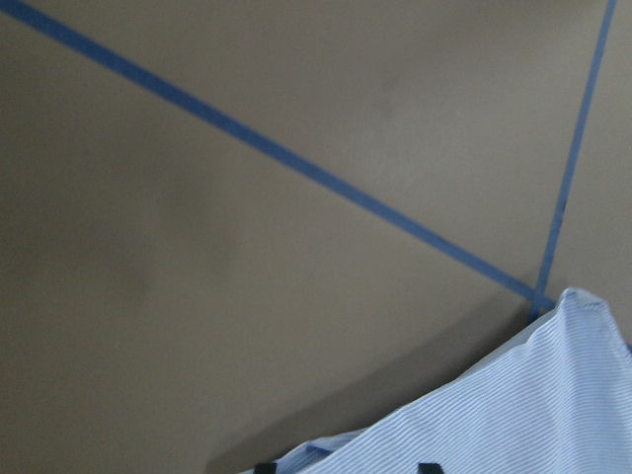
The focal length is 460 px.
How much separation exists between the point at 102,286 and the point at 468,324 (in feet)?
0.685

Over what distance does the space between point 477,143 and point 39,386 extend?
0.277m

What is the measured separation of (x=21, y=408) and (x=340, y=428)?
0.152m

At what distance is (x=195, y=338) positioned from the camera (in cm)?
22.3

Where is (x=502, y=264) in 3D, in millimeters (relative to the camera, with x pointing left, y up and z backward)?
(-121, -16, -299)

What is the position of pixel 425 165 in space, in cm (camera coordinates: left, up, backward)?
(-6.6, 4.6, -28.1)

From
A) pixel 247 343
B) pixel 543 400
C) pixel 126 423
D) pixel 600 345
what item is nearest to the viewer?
pixel 126 423

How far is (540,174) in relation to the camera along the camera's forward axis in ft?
1.054

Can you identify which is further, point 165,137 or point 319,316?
point 319,316

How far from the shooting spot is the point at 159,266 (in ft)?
0.717

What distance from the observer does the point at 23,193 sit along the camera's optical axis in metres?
0.200

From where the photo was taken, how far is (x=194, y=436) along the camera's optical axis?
0.219 meters

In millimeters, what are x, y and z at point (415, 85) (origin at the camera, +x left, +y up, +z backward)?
(-61, 96, -285)

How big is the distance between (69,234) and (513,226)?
0.859ft

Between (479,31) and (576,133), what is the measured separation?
0.107 metres

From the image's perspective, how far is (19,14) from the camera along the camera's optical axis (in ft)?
0.670

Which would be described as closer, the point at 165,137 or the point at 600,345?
the point at 165,137

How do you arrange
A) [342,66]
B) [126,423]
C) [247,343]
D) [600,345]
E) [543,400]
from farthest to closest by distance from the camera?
[600,345]
[543,400]
[342,66]
[247,343]
[126,423]

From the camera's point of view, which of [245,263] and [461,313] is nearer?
[245,263]

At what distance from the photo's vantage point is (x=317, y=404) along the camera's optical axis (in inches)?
9.64

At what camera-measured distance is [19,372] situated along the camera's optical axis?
0.195 m

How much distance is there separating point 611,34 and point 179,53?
341 millimetres

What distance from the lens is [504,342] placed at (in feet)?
0.976
